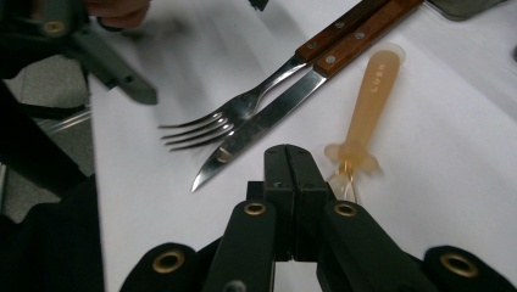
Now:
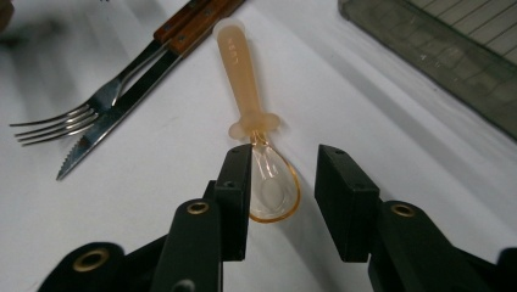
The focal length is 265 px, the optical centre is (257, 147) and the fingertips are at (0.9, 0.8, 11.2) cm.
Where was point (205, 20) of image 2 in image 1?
[357, 43]
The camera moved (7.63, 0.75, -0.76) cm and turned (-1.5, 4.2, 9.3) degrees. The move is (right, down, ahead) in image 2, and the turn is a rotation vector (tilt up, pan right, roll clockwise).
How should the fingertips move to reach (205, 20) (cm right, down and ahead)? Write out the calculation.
Same point in image 1: (357, 43)
Lens distortion: small
Corrected for the turn = (357, 43) rotated by (1.5, -4.2, -9.3) degrees = (318, 24)
Parallax in x = 318 - 205 = 113 px
Pixels from centre = 318 - 257 = 61 px
Depth = (focal length * move right - pixels from centre * move ahead) / parallax = (265 * 7.63 - 61 * (-0.76)) / 113 = (2021.95 - (-46.36)) / 113 = 2068.31 / 113 = 18.3 cm
Right of the camera = (x - centre x) * depth / focal length = (205 - 257) * 18.3 / 265 = -3.6 cm
Down from the camera = (y - centre y) * depth / focal length = (20 - 147) * 18.3 / 265 = -8.8 cm
From the fingertips = (right, down, depth) - fingertips = (-3.6, -8.8, 18.3) - (0.9, 0.8, 11.2) = (-4.5, -9.6, 7.1) cm
Between the fingers? no
